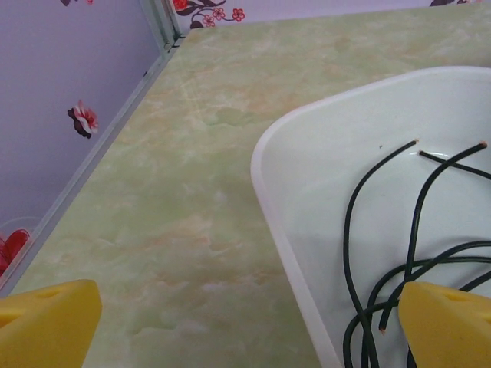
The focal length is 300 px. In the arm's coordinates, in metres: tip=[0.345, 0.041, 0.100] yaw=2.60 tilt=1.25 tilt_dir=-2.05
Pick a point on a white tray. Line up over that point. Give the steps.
White tray: pixel (311, 159)
Spot straight below the gripper: (275, 348)
Offset right in the picture: about 0.031 m
Offset up in the picture: about 0.102 m
Picture right, in the arm's axes = (cos(yaw), sin(yaw)) = (cos(2.60), sin(2.60)) = (-0.857, 0.516)
Picture up, in the arm's axes = (-sin(yaw), cos(yaw)) = (-0.516, -0.857)
Move = offset right * picture right + offset up * picture up = 0.031 * (-0.857, 0.516) + 0.102 * (-0.516, -0.857) = (-0.079, -0.071) m
Goal = tip + move = (0.345, 0.041) + (-0.079, -0.071) = (0.266, -0.030) m
Distance to move = sqrt((-0.079)^2 + (-0.071)^2) = 0.106 m
Already lined up (within 0.02 m)? 0.106 >= 0.02, so no
